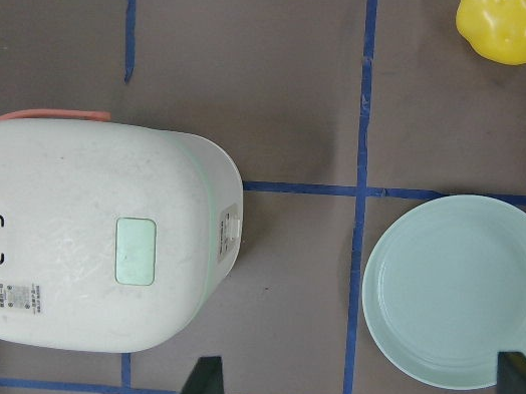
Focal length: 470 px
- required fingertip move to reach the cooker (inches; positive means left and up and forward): [6.3, 1.3, 6.0]
